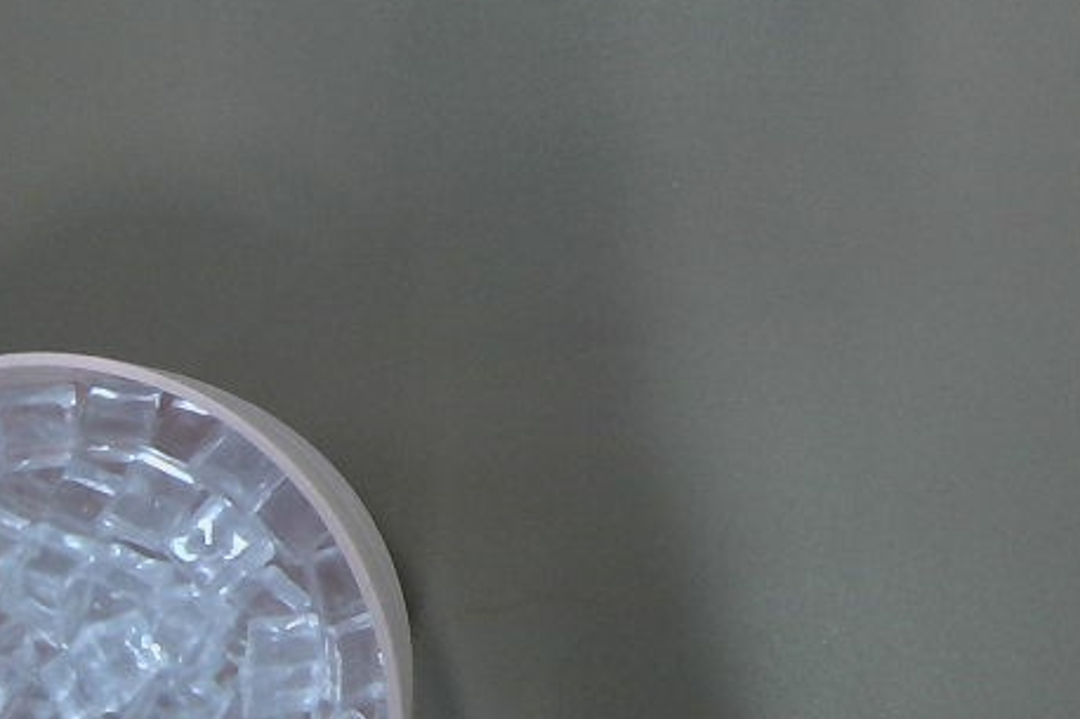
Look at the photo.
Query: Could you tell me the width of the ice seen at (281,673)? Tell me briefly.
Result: It measures about 2.7 cm.
